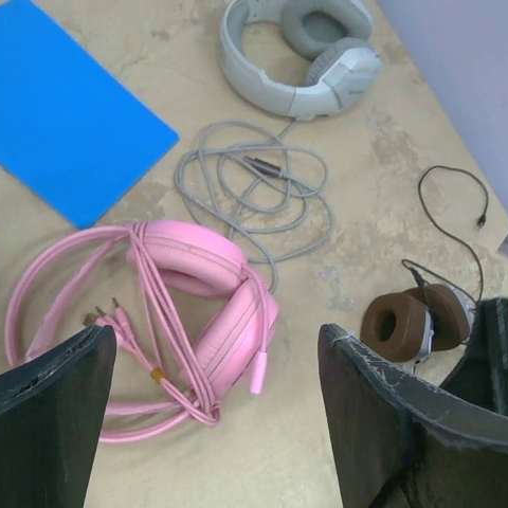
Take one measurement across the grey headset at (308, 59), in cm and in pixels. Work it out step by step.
Physical span ≈ 19.4 cm
Edges: (220, 59), (380, 59)
Span in the image = 380 - 220 = 160 px
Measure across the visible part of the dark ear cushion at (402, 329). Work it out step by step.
Physical span ≈ 6.9 cm
Edges: (366, 311), (422, 339)
Span in the image = √((422 - 366)² + (339 - 311)²) = 63 px
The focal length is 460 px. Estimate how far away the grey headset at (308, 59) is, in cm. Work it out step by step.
Distance from the camera = focal length × physical span / span in the image = 460 × 19.4 / 160 = 55.8 cm
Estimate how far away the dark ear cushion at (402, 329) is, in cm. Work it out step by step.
Distance from the camera = focal length × physical span / span in the image = 460 × 6.9 / 63 = 50.4 cm
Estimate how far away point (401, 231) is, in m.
0.586
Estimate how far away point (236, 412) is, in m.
0.430
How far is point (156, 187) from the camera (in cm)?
47.9
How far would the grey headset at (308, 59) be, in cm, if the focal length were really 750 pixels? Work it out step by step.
Distance from the camera = focal length × physical span / span in the image = 750 × 19.4 / 160 = 90.9 cm
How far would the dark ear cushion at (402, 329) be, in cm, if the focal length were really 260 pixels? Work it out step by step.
Distance from the camera = focal length × physical span / span in the image = 260 × 6.9 / 63 = 28.5 cm
